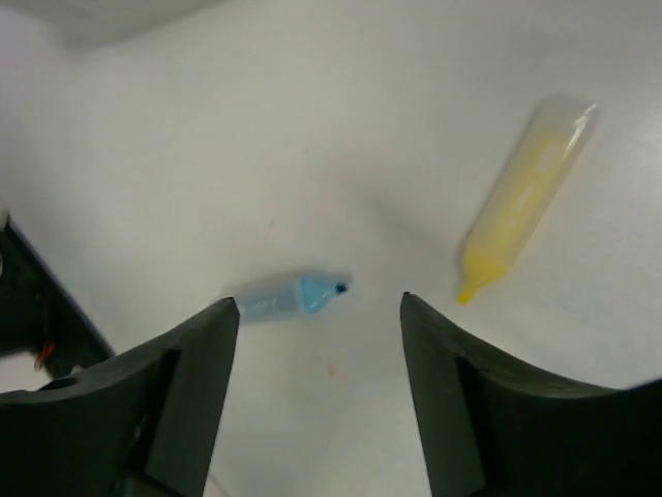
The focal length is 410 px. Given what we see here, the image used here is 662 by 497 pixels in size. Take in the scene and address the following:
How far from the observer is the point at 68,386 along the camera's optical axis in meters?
0.07

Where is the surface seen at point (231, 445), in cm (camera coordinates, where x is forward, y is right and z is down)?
(29.6, -7.4, 14.2)

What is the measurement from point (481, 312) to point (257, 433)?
7.00 inches

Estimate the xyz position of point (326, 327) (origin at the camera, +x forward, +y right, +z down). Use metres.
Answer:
(0.249, -0.004, 0.046)

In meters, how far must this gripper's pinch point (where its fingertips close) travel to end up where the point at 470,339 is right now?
0.06

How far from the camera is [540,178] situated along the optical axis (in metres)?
0.17

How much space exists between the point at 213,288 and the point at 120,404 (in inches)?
9.04

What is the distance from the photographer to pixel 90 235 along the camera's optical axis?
1.181 ft

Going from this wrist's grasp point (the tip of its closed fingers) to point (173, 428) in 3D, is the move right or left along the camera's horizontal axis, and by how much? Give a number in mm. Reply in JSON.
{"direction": "left", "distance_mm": 30}

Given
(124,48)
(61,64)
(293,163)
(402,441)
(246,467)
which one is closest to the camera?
(402,441)

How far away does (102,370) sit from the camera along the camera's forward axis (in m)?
0.08

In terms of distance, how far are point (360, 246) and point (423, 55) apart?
0.347 ft

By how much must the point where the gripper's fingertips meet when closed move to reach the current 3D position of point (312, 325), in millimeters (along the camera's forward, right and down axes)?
(104, -7, 27)

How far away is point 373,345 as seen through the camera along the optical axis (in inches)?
9.23

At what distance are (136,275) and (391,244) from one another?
0.732 feet

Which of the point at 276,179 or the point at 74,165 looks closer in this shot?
the point at 276,179

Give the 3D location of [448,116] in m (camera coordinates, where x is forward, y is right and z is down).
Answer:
(0.204, 0.058, -0.068)

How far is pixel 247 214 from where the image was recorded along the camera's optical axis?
271 millimetres

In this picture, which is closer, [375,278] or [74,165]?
[375,278]

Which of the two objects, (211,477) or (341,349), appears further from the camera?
(211,477)

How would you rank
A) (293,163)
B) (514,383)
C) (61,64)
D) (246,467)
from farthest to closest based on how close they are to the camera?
(61,64)
(246,467)
(293,163)
(514,383)

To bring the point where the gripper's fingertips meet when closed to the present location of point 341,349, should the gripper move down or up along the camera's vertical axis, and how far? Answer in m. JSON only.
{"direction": "down", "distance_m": 0.039}

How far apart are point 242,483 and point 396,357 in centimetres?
16.2

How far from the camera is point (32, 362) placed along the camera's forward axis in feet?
1.40

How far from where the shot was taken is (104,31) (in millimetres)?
290

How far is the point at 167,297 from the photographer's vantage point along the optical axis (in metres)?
0.32

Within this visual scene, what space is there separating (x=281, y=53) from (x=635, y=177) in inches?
7.83
